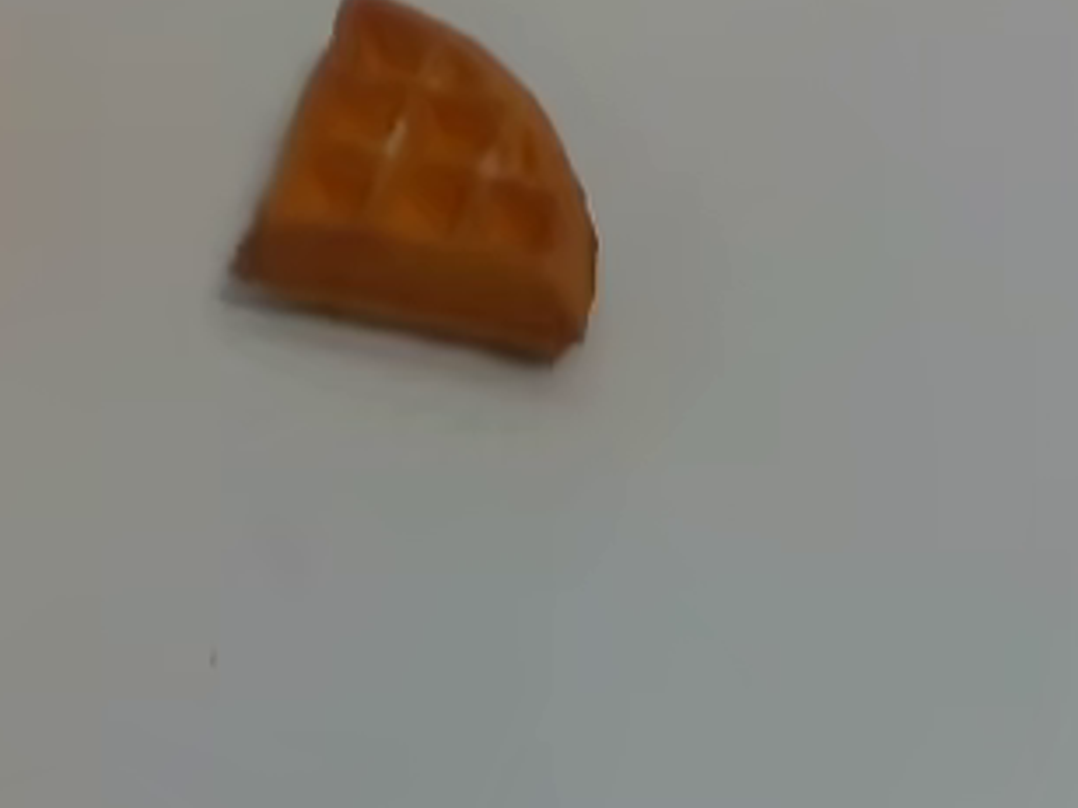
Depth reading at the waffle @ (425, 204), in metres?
~0.492 m

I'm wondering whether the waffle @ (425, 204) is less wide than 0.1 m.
Yes

